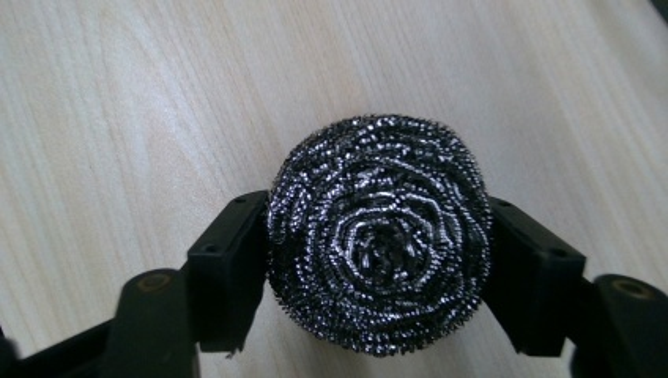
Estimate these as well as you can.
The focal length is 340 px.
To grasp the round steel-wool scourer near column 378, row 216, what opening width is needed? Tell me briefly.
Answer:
About 4.7 cm across.
